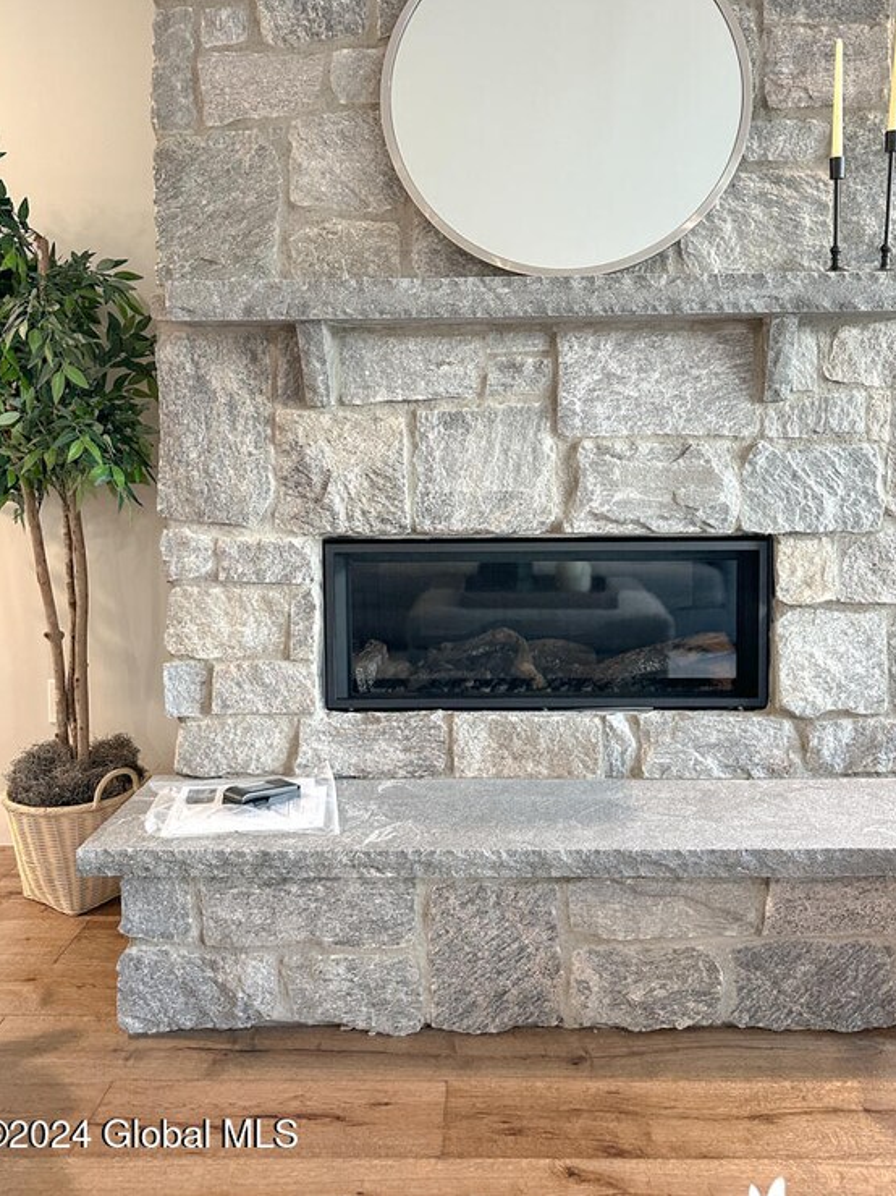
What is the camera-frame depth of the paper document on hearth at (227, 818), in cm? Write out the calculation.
Edges: (146, 811), (338, 805)
Real size across the view ≈ 38.2 cm
Size in pixels = sqrt((338 - 146)^2 + (811 - 805)^2) = 192 px
Focal length ≈ 1080 px
Depth = focal length * real size / size in pixels = 1080 * 38.2 / 192 = 214.9 cm
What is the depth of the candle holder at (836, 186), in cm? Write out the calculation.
Edges: (836, 155), (836, 272)
Real size across the view ≈ 23.3 cm
Size in pixels = 272 - 155 = 117 px
Depth = focal length * real size / size in pixels = 1080 * 23.3 / 117 = 215.1 cm
